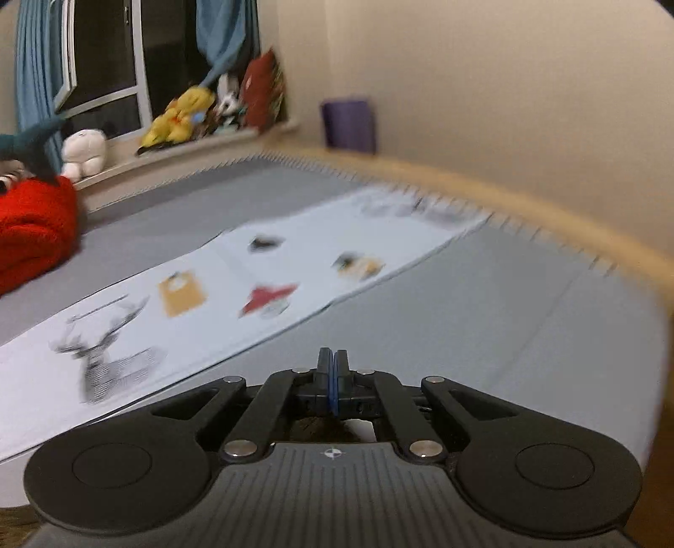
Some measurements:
Which is farther from the spot the photo was taken from, the spot at (399, 65) or the bed at (505, 316)?
=> The spot at (399, 65) is the farther one.
How far back from the lens is the spot at (378, 275), in cm?
=> About 41.4cm from the camera.
How far into the scene is the spot at (412, 65), counting from the camera, in cm?
=> Looks like 95.0cm.
Camera distance of the spot at (242, 165), in cm?
=> I'd estimate 117.8cm.
Which is closer: the spot at (391, 184), the spot at (86, 191)?
=> The spot at (391, 184) is the nearer one.
